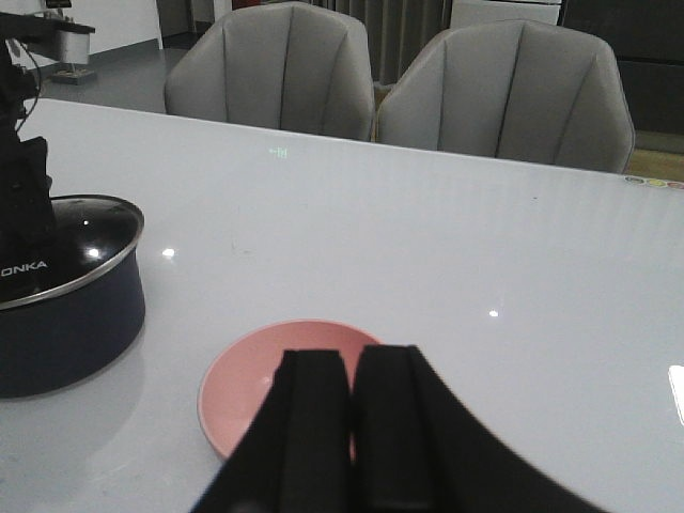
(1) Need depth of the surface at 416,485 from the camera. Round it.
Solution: Approximately 3 in.
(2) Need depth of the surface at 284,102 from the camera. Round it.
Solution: Approximately 49 in.
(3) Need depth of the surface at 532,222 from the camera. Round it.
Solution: Approximately 27 in.
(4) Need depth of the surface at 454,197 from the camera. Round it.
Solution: Approximately 29 in.
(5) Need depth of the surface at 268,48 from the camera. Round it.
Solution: Approximately 48 in.
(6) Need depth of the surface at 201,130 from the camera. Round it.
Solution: Approximately 37 in.
